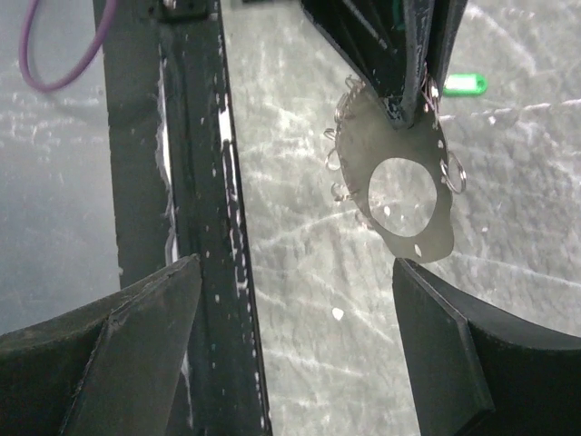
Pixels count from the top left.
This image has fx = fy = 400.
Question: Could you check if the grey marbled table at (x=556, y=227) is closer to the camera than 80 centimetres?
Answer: Yes.

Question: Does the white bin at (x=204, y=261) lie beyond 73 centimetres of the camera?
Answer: White bin not found.

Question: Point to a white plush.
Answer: No white plush in view.

